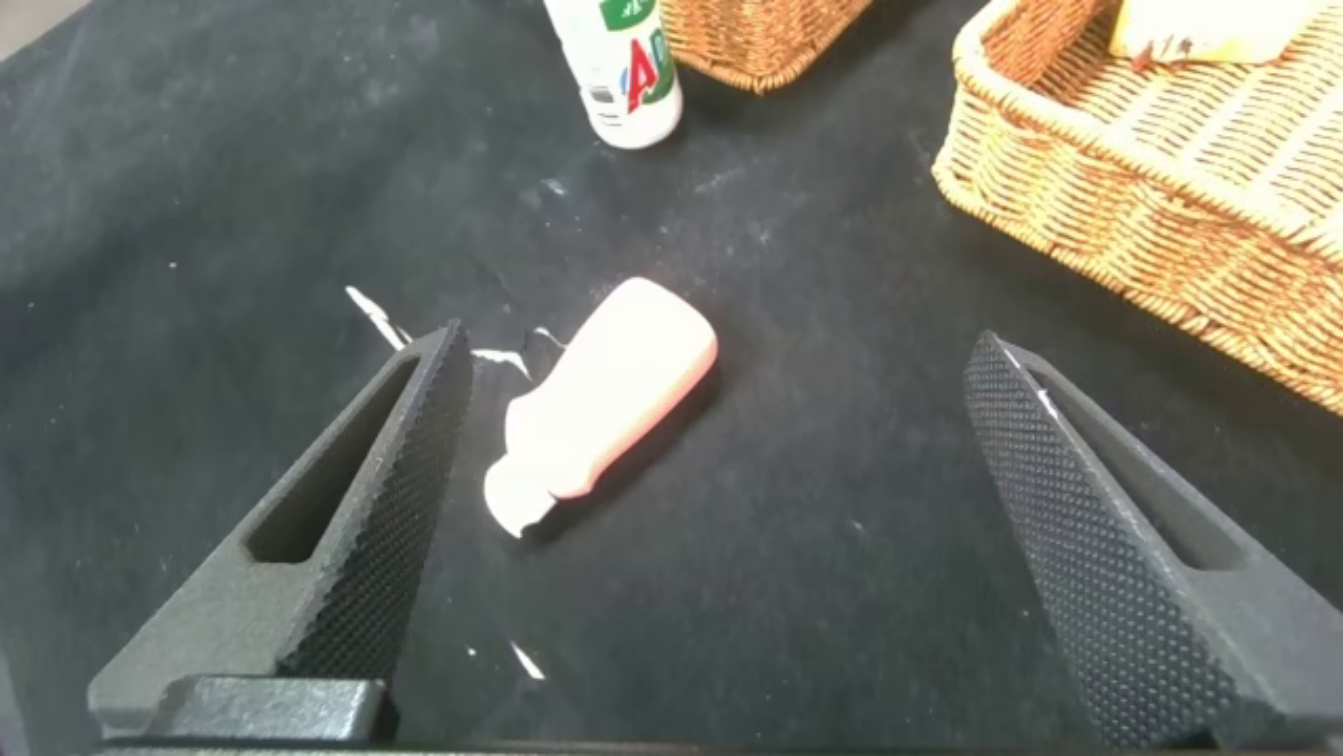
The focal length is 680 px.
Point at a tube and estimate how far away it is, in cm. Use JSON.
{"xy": [599, 400], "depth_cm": 27.7}
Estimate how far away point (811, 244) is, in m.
0.32
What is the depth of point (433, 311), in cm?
35.0
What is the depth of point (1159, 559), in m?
0.07
